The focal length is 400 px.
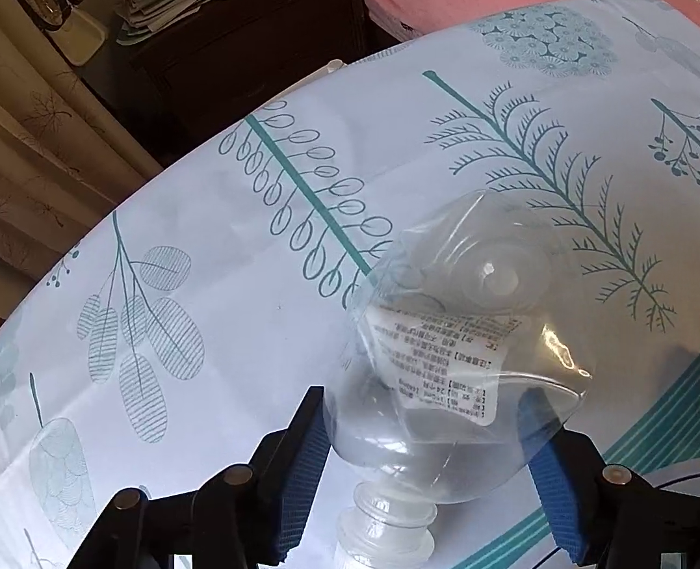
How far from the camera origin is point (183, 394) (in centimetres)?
15.5

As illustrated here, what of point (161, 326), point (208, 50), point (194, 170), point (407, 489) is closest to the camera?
point (407, 489)

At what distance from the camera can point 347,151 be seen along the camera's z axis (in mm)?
178

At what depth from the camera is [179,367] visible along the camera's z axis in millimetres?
159

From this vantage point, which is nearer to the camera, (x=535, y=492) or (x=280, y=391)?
(x=535, y=492)

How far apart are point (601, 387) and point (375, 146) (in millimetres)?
141

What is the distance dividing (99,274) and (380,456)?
0.584ft

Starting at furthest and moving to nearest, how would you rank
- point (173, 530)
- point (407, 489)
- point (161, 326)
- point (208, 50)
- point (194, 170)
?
point (208, 50) → point (194, 170) → point (161, 326) → point (407, 489) → point (173, 530)

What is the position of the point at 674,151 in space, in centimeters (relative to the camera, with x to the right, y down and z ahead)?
(16.4, -7.3, 14.8)

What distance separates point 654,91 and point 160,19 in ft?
2.672

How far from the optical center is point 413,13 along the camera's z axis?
593 mm

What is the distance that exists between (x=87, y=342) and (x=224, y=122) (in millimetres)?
770

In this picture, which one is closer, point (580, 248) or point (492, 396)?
point (492, 396)

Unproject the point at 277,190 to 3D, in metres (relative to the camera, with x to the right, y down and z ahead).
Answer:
(-0.034, -0.043, 0.178)

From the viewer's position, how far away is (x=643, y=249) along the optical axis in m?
0.136

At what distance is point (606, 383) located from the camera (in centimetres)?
12.3

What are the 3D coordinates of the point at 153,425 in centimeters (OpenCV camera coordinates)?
(-8.9, 5.9, 15.3)

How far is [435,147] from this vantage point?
0.170 m

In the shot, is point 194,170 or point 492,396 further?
point 194,170

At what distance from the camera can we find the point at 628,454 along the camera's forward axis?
112 mm

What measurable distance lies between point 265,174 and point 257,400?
102mm

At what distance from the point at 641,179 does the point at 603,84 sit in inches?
2.66

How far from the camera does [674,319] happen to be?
124mm
